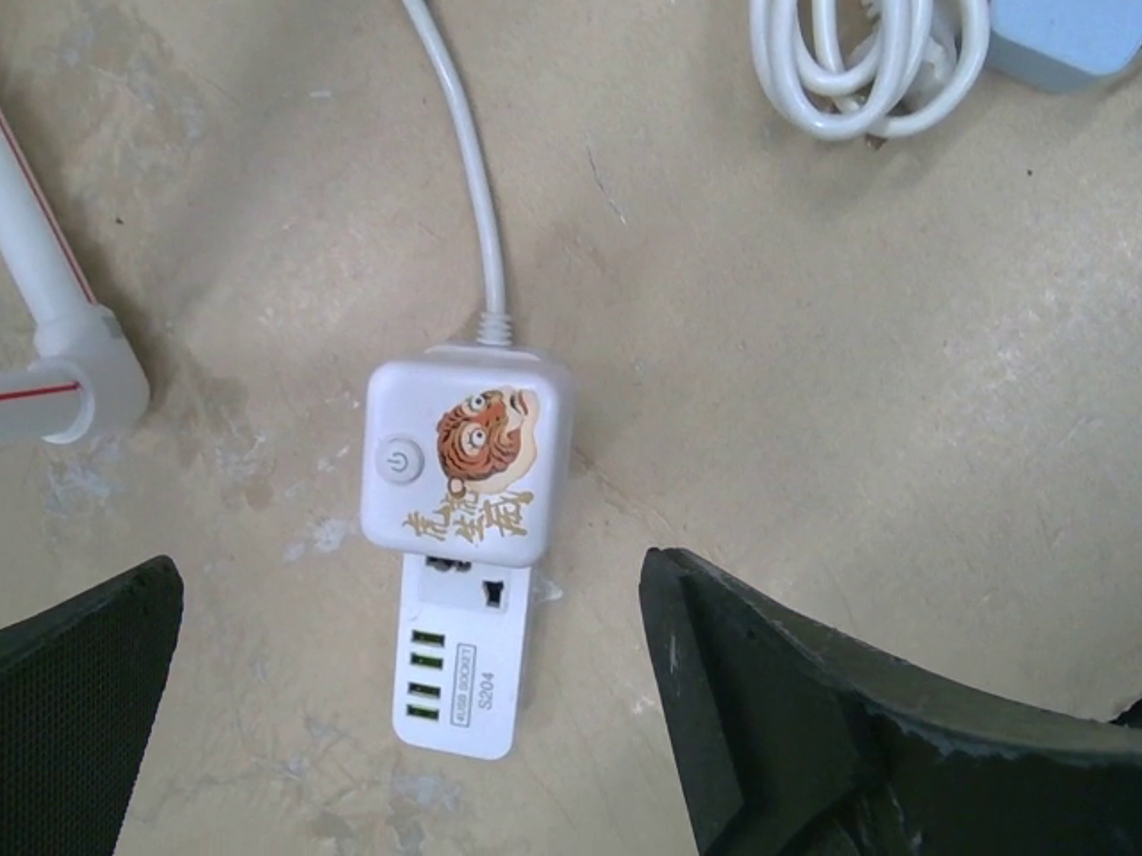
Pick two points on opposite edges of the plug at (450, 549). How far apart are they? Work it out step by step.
True span ≈ 5.0 cm
Opposite edges: (373, 542), (542, 558)
Span in pixels = √((542 − 373)² + (558 − 542)²) = 170 px
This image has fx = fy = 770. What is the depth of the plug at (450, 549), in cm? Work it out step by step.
Depth = focal length × true span ÷ span in pixels = 770 × 5.0 ÷ 170 = 22.6 cm
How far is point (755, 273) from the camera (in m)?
0.28
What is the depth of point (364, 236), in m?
0.30
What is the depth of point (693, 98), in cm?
27.3
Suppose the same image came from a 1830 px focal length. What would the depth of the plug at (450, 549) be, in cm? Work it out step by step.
Depth = focal length × true span ÷ span in pixels = 1830 × 5.0 ÷ 170 = 53.8 cm
